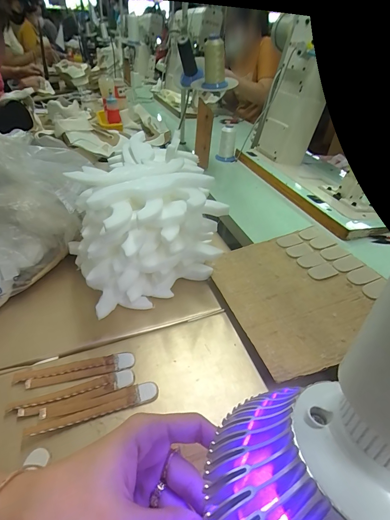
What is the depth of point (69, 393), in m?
0.362
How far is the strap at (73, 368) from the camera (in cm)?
39.1
